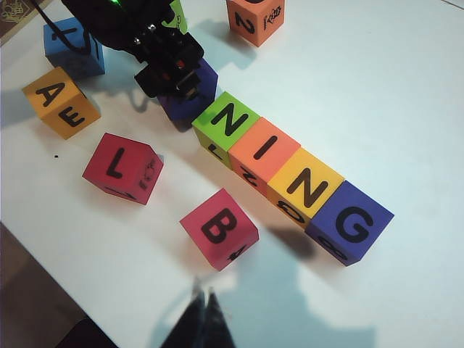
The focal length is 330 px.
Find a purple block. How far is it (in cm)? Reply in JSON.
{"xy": [350, 221], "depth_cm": 28.3}
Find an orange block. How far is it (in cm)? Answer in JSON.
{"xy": [254, 18], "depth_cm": 38.4}
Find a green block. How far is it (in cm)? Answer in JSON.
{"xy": [221, 125], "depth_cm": 32.8}
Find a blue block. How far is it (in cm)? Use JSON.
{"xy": [80, 67], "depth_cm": 41.0}
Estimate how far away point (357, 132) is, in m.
0.368
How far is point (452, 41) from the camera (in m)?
0.400
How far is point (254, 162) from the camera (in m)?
0.311
